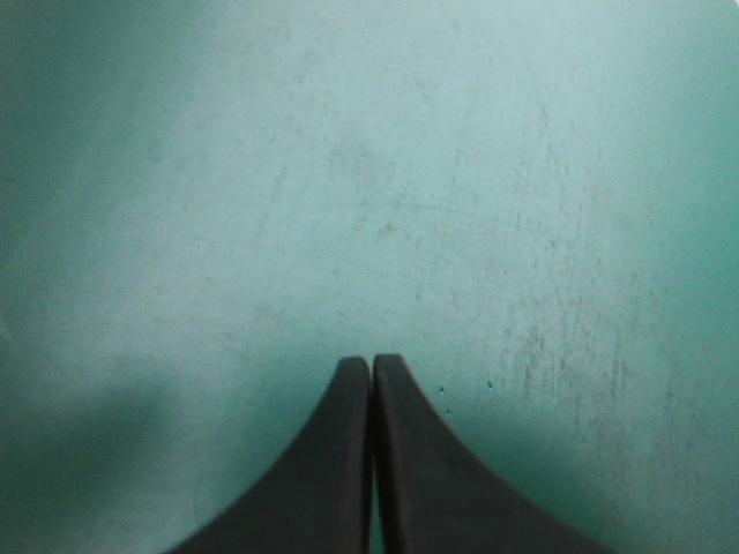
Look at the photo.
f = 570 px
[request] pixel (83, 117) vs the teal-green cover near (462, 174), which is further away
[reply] the teal-green cover near (462, 174)
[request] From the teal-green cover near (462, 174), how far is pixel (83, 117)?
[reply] 18.6 cm
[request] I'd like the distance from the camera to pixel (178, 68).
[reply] 23.8 cm
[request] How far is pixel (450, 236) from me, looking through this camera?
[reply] 29.8 cm
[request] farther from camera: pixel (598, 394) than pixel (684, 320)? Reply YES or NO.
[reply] NO
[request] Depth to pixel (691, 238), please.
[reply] 42.1 cm
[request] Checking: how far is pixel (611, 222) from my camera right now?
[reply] 37.5 cm
